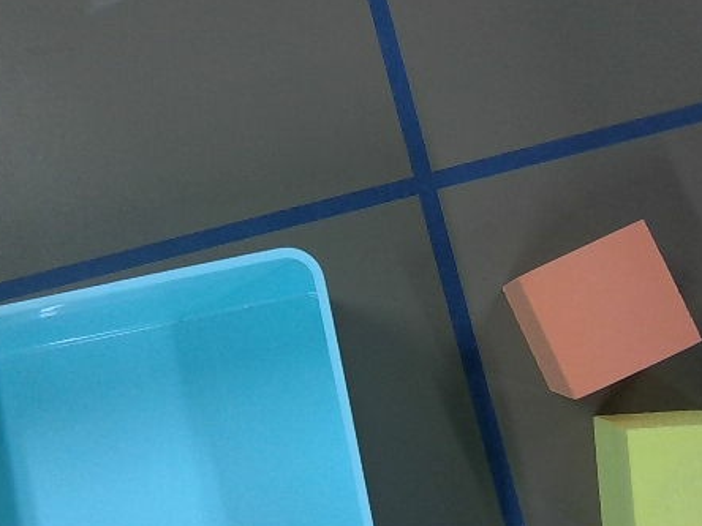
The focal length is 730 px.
**Any idea how far point (100, 79) is from point (16, 337) in centimeters?**
About 14.9 cm.

**Work out how far point (100, 79) is from the camera's viewpoint. Use centimeters.**
About 41.1 cm.

**How far does the camera sit from point (16, 337) in centimeters?**
About 35.2 cm.

**How far back from the lens is point (595, 195) in centimeters?**
About 38.5 cm.

**From where this photo was taken, how far away is point (222, 308) in centimeters?**
About 38.0 cm.

